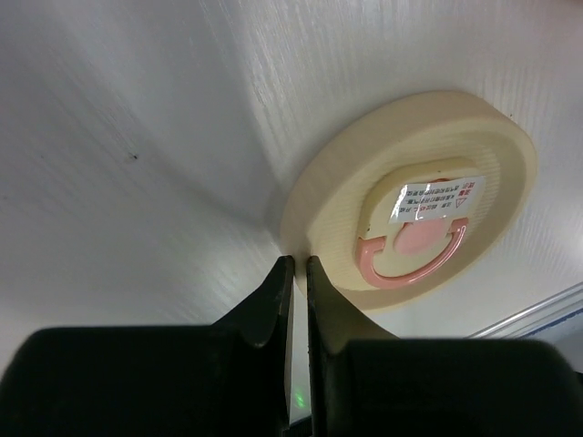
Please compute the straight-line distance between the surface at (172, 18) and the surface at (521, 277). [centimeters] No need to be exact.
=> 29
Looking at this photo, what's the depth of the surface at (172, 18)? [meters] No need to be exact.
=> 0.09
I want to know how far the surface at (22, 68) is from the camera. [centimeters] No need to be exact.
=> 9
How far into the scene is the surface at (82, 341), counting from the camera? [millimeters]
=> 34
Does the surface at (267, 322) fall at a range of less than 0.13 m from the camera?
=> yep
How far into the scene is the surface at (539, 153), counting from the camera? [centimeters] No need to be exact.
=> 17
